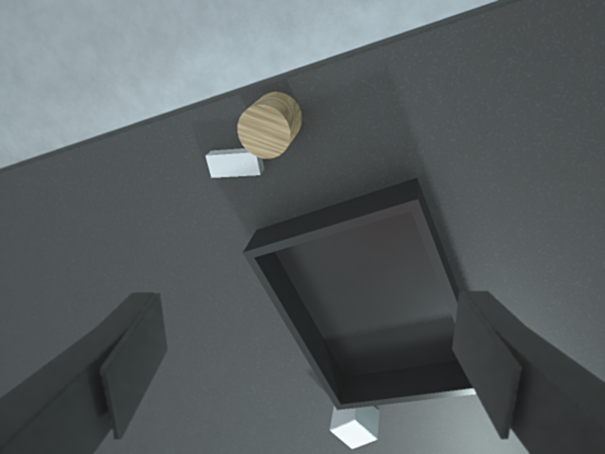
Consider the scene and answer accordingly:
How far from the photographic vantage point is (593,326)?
37.4 centimetres

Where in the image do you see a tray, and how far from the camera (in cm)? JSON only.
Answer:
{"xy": [367, 297], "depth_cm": 40.8}

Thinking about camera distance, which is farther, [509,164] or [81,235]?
[81,235]

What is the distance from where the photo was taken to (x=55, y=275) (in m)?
0.495

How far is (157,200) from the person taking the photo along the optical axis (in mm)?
407

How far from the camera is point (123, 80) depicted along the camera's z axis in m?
1.284

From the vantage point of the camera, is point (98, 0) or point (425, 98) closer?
point (425, 98)

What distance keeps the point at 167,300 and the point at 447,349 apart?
0.994ft

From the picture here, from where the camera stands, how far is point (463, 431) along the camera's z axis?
0.479m

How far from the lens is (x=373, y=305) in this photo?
411 mm

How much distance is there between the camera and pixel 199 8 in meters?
1.131

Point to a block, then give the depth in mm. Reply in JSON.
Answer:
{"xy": [233, 163], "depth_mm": 355}

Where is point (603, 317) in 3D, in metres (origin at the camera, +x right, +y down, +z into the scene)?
(0.261, 0.078, 0.367)

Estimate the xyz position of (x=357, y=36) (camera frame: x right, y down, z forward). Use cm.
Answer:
(14.2, -48.8, 108.2)

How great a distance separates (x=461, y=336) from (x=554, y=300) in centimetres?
30.7

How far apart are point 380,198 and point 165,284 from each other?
0.261m

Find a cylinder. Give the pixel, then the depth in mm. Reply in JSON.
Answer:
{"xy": [269, 125], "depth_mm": 303}

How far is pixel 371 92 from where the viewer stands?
0.314 metres

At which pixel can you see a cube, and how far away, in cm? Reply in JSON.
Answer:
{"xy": [355, 425], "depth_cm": 45.5}

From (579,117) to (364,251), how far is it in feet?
0.621

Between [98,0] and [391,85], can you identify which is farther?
[98,0]
